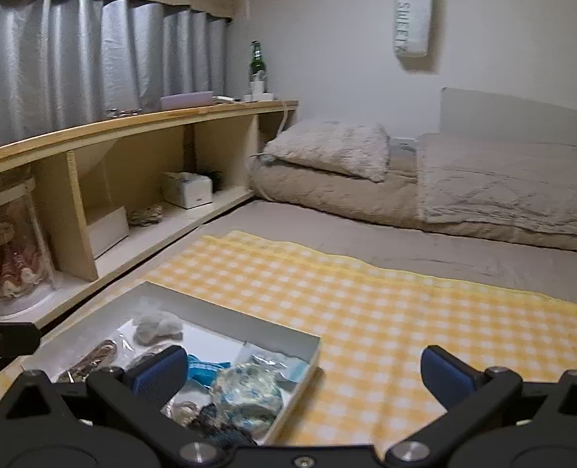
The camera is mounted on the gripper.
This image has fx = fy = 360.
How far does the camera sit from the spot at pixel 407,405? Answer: Its depth is about 39.9 centimetres.
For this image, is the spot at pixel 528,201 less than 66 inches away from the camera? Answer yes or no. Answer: yes
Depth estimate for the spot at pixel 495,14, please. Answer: Roughly 97.6 centimetres.
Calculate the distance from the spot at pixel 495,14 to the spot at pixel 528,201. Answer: approx 72.9 centimetres
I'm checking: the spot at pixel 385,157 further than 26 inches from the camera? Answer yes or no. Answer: yes
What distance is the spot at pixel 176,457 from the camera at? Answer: 5.1 centimetres.
